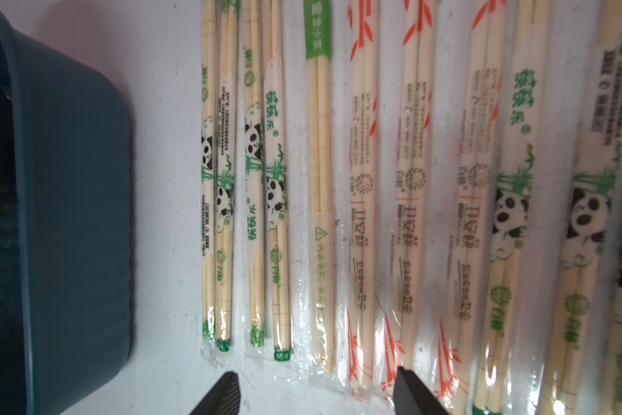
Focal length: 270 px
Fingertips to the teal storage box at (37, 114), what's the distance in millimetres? 186 mm
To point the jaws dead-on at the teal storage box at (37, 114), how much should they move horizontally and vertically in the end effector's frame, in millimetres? left 147 mm, up 76 mm
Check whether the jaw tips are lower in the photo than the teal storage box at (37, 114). yes
